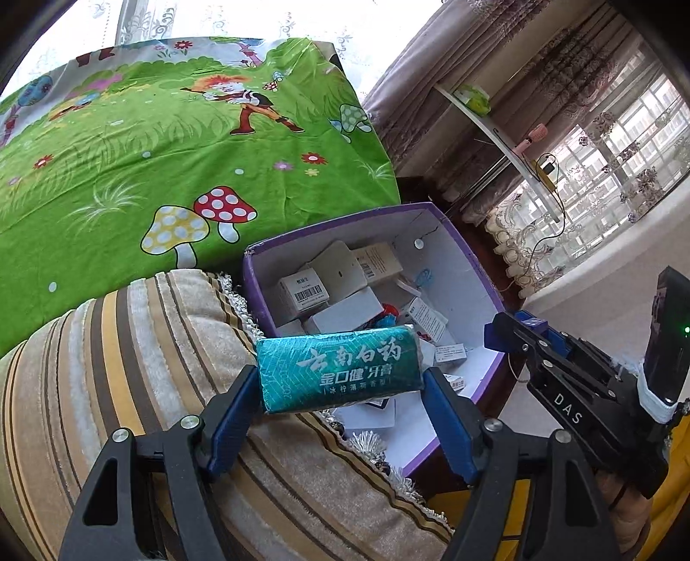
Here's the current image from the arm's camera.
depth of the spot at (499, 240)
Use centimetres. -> approx. 150.1 cm
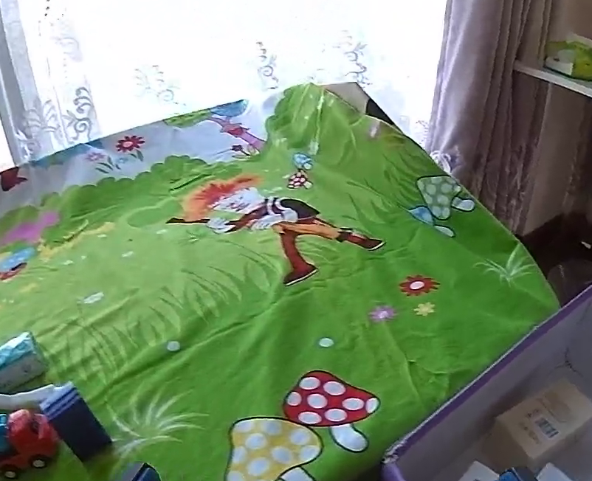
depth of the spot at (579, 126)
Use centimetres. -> approx. 136.3 cm
